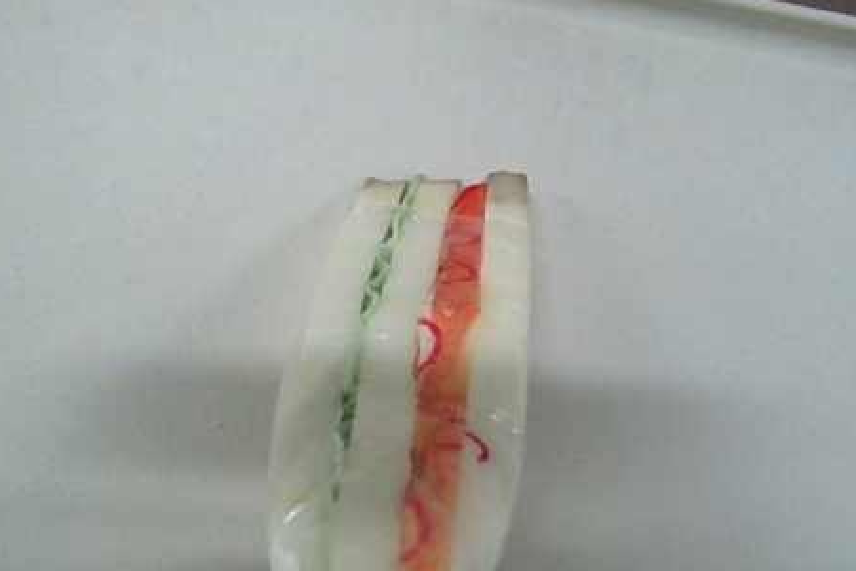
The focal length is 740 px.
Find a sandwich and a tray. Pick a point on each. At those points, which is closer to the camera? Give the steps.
Sandwich: pixel (400, 455), depth ≈ 13.4 cm
Tray: pixel (58, 284), depth ≈ 20.0 cm
Compare the depths: 13.4 < 20.0
Answer: sandwich
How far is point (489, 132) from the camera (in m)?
0.21
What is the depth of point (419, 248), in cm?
15.9
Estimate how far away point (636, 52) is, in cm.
21.3
